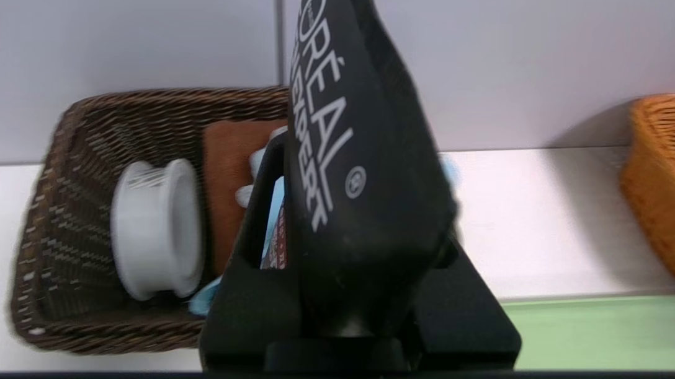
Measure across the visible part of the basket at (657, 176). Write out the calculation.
True size: about 15.2 cm
Opposite edges: (657, 95), (657, 254)
Size in the image = 254 - 95 = 159 px
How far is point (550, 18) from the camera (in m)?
0.316
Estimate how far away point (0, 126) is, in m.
0.386
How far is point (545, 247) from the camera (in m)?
0.378
